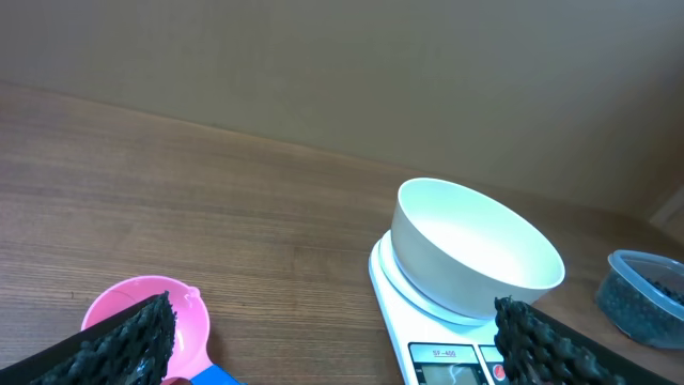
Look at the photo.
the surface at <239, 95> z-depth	563 millimetres
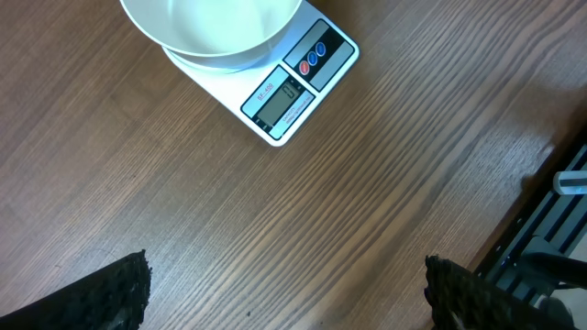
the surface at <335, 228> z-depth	337 millimetres
